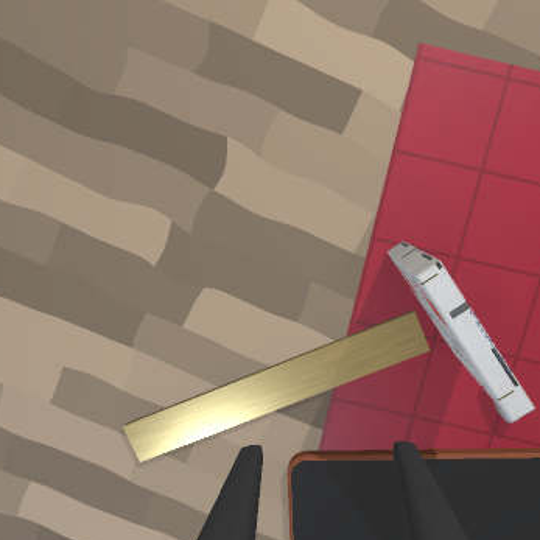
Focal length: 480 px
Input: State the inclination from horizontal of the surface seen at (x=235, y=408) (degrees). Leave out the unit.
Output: 0
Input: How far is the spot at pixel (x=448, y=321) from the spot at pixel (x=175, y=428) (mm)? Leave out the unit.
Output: 168
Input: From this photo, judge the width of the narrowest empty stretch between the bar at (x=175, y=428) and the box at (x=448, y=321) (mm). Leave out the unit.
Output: 5
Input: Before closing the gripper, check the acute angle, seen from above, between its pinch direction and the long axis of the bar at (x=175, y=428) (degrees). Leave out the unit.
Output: 21
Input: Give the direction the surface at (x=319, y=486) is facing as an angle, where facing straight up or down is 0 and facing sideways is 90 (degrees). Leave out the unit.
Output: 0
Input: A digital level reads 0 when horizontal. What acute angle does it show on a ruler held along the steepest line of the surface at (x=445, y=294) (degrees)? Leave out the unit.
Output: 0
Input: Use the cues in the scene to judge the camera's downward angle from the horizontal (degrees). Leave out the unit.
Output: 79
